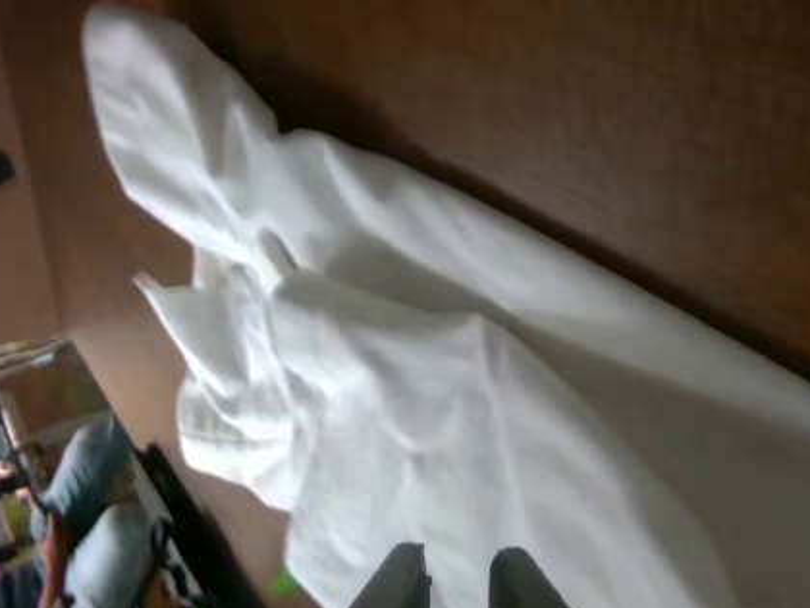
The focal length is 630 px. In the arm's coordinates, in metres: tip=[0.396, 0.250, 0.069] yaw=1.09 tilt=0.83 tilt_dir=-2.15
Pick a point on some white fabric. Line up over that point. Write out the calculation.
White fabric: pixel (452, 396)
Going straight down, the gripper lands at: (720, 410)
Gap right in the image ≈ -0.080 m
Gap up in the image ≈ -0.019 m (as if seen from straight overhead; perspective puts the point's pixel above the landing spot)
Image right, in the arm's axes = (cos(yaw), sin(yaw)) = (cos(1.09), sin(1.09)) = (0.462, 0.887)
Image up, in the arm's axes = (-sin(yaw), cos(yaw)) = (-0.887, 0.462)
Move = gap right * image right + gap up * image up = -0.080 * (0.462, 0.887) + (-0.019) * (-0.887, 0.462) = (-0.020, -0.080) m
Goal = tip + move = (0.396, 0.250) + (-0.020, -0.080) = (0.376, 0.170) m
Length of the move = sqrt((-0.020)^2 + (-0.080)^2) = 0.082 m
Lined up before the move (within 0.02 m)? 0.082 >= 0.02, so no
